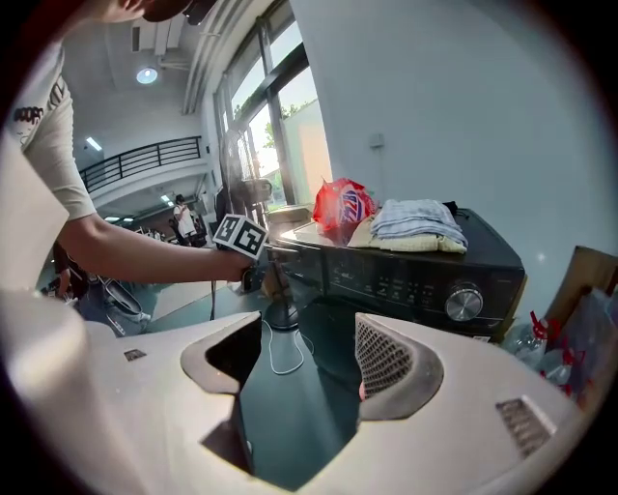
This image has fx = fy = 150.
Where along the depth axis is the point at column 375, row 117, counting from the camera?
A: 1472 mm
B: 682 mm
B
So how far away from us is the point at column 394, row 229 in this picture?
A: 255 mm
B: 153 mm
A
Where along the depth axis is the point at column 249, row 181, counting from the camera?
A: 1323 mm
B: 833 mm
B
